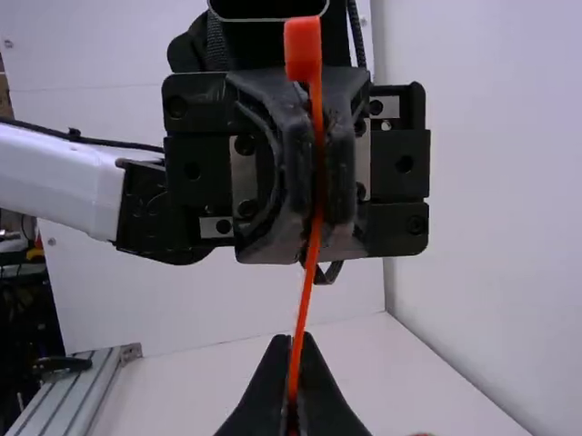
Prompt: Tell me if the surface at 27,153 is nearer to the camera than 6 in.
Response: no

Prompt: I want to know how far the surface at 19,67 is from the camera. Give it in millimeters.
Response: 693 mm

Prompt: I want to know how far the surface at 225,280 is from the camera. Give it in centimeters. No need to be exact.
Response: 85 cm

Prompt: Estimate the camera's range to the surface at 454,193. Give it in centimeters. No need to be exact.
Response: 68 cm

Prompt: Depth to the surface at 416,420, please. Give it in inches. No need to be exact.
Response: 22 in

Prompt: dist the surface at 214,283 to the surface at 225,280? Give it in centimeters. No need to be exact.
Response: 3 cm

